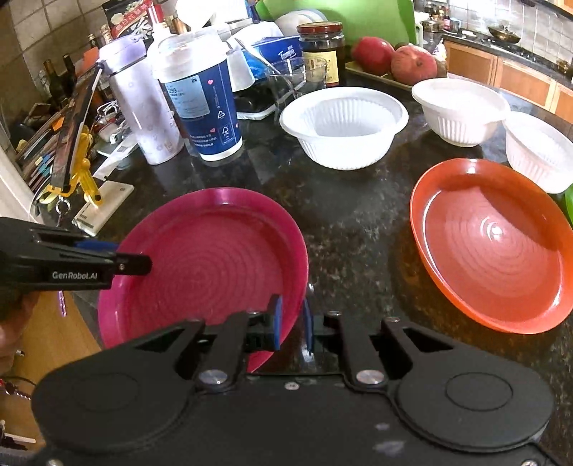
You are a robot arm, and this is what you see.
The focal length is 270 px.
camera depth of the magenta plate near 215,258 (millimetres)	196
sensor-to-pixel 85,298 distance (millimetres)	217
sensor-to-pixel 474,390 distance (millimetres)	43
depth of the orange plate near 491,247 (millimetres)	184
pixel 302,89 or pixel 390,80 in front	pixel 302,89
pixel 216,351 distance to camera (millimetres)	67
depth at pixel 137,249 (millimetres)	215
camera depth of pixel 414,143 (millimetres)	289
